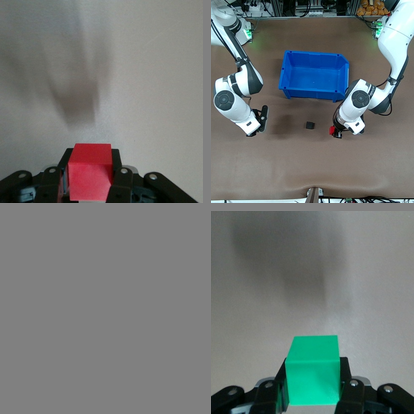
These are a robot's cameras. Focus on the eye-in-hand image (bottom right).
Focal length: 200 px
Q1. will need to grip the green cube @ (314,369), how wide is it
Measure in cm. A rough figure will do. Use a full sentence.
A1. The true width of the green cube @ (314,369) is 4 cm.

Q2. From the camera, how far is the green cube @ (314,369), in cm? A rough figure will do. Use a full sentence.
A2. The green cube @ (314,369) lies at roughly 13 cm from the camera.

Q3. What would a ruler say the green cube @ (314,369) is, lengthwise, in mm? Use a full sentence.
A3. The estimated length of the green cube @ (314,369) is 50 mm.

